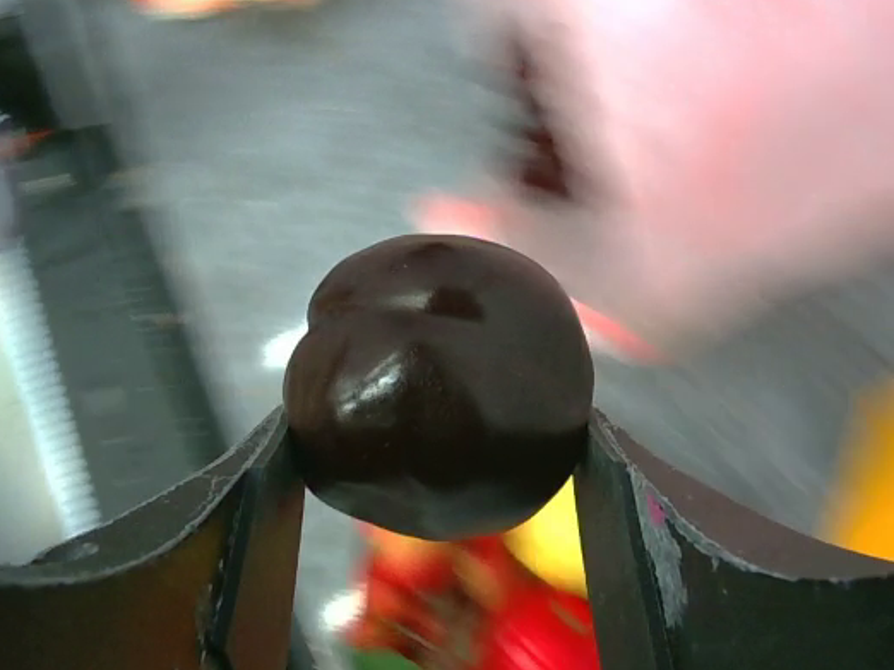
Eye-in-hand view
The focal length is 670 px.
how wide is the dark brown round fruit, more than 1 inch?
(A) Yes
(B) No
A
